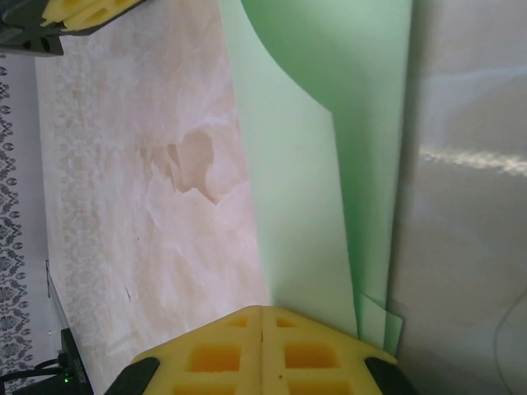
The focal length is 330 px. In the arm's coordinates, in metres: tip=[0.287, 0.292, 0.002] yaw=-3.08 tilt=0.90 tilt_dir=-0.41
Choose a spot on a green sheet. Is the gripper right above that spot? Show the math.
Green sheet: at (319, 66)
Where the gripper would land: (283, 315)
Gap right in the image ≈ 0.018 m
Gap up in the image ≈ 0.068 m
Image right, in the arm's axes = (cos(yaw), sin(yaw)) = (cos(-3.08), sin(-3.08)) = (-0.998, -0.062)
Image up, in the arm's axes = (-sin(yaw), cos(yaw)) = (0.062, -0.998)
Move = gap right · image right + gap up · image up = 0.018 · (-0.998, -0.062) + 0.068 · (0.062, -0.998) = (-0.014, -0.069) m
Target = tip + move = (0.287, 0.292) + (-0.014, -0.069) = (0.273, 0.223) m
Length of the move = √((-0.014)² + (-0.069)²) = 0.070 m
Lined up (within 0.02 m)? 0.070 ≥ 0.02, so no
